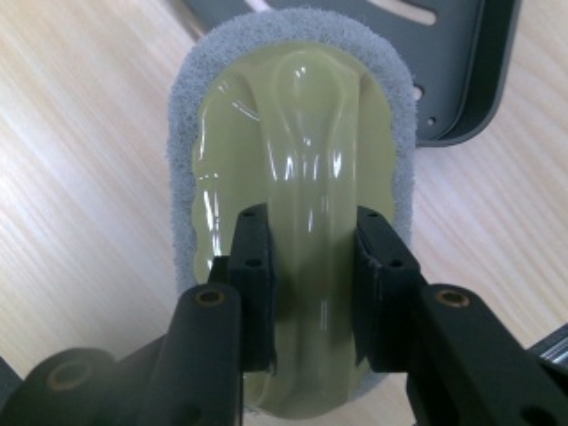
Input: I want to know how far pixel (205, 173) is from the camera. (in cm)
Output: Approximately 11.8 centimetres.
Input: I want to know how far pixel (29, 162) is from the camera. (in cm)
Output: Approximately 22.3 centimetres.
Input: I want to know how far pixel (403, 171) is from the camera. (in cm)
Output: Approximately 12.8 centimetres.
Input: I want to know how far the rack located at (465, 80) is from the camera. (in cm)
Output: Approximately 21.2 centimetres.
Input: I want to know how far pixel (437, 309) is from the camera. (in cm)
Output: Approximately 6.9 centimetres.
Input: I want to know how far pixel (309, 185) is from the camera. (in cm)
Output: Approximately 9.0 centimetres.
